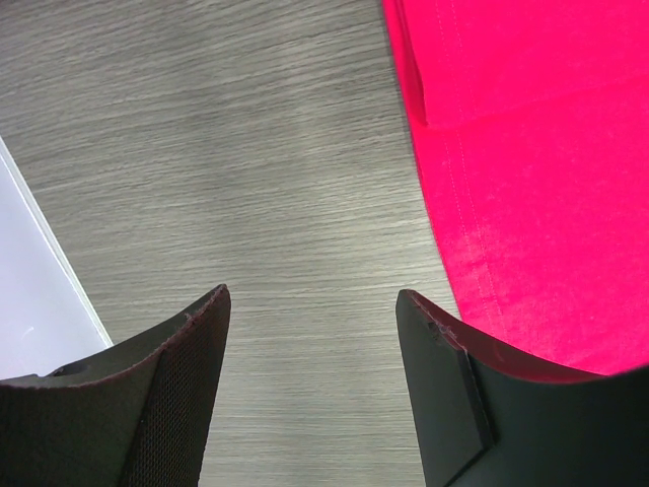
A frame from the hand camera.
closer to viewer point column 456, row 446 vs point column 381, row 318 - Point column 456, row 446
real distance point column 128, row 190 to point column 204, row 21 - 4.3 inches
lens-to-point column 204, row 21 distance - 7.6 inches
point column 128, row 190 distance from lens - 9.6 inches
